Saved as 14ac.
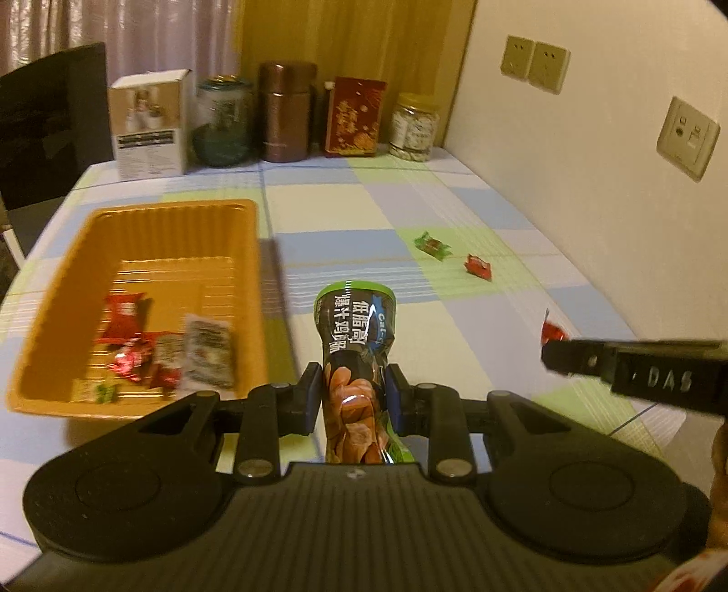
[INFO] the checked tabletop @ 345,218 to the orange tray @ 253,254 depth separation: 0.184 meters.
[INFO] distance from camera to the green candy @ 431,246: 0.442 meters.
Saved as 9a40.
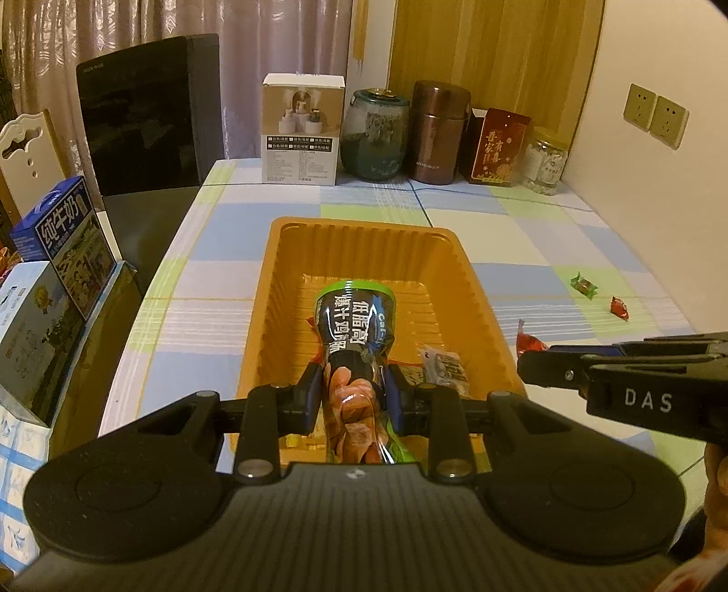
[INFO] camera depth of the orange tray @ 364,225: 0.380 meters.
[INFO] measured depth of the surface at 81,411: 0.533 meters.
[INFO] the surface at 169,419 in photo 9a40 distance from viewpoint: 0.076 meters.
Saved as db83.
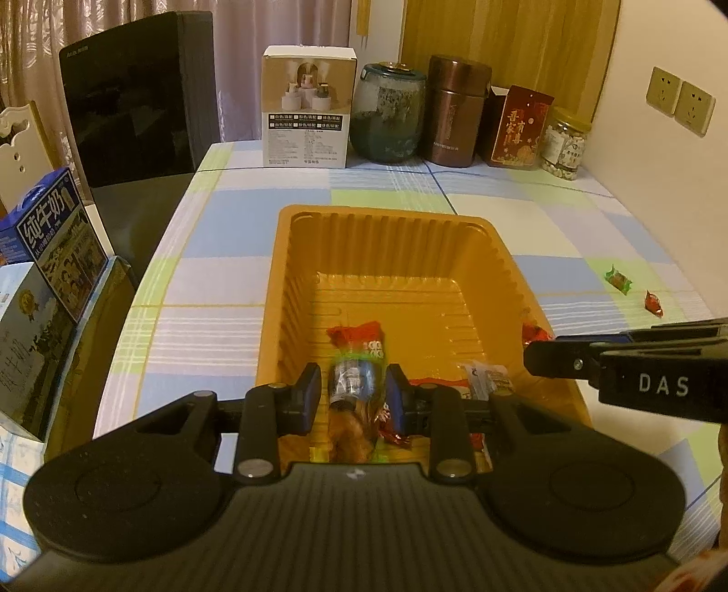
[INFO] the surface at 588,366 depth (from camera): 0.120 meters.
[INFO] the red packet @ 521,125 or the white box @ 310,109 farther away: The red packet.
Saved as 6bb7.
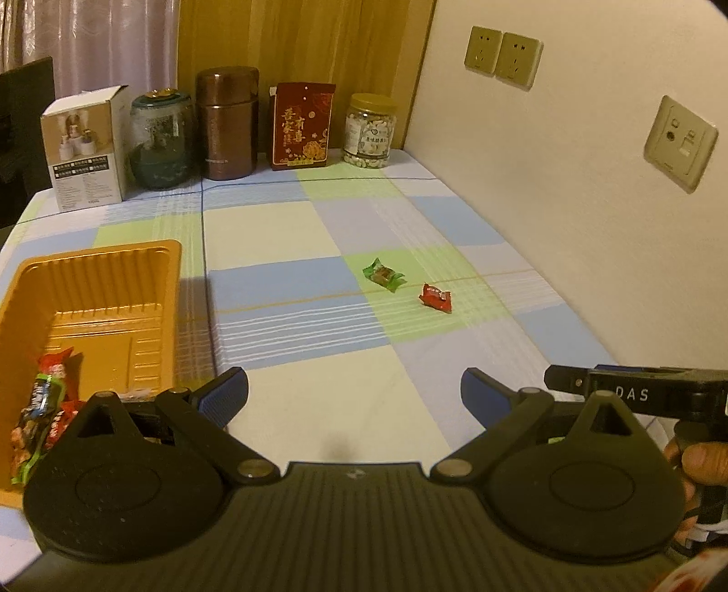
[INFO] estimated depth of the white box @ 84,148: 0.368 meters.
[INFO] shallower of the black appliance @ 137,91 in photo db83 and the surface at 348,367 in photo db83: The surface at 348,367 in photo db83.
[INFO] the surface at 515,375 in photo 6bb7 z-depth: 0.330 meters.
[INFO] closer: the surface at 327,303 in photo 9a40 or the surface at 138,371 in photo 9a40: The surface at 327,303 in photo 9a40.
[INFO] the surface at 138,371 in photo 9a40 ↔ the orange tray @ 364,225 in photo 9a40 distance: 0.290 meters.
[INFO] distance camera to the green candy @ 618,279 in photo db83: 0.363 meters.
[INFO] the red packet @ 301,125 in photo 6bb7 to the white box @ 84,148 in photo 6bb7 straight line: 0.380 meters.
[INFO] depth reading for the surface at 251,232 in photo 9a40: 0.461 meters.
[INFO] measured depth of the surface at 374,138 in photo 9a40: 0.558 meters.
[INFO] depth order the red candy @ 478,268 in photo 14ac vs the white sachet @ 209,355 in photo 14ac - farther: The red candy.
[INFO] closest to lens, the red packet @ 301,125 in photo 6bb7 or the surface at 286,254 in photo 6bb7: The surface at 286,254 in photo 6bb7.
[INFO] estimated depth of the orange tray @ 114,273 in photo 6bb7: 0.298 meters.
